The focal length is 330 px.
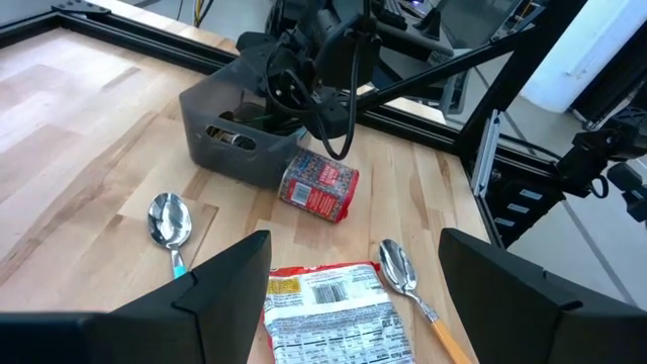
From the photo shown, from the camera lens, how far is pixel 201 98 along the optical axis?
366 mm

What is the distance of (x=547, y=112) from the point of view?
154.80 inches

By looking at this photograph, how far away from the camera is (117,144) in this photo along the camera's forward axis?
38.3 centimetres

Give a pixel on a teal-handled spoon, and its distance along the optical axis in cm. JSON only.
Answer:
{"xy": [169, 219], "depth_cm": 31.1}

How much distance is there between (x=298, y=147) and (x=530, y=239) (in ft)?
6.933

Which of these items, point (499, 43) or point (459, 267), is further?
point (499, 43)

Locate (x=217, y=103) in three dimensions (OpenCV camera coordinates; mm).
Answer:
(-129, -97, 389)

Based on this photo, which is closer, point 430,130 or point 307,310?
point 307,310

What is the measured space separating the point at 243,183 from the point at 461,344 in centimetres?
29.6

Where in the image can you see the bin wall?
(218,111)

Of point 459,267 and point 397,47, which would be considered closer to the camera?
point 459,267

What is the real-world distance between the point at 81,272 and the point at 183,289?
27.1 cm

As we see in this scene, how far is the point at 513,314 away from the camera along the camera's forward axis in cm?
7.1

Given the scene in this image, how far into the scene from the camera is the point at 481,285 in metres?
0.082

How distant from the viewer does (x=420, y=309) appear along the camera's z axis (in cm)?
34.1

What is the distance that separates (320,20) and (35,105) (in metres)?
0.354

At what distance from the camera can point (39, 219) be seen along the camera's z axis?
0.289 meters

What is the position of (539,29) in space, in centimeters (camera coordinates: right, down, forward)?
(31.0, -22.6, 47.1)

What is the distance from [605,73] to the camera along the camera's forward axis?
3605 millimetres
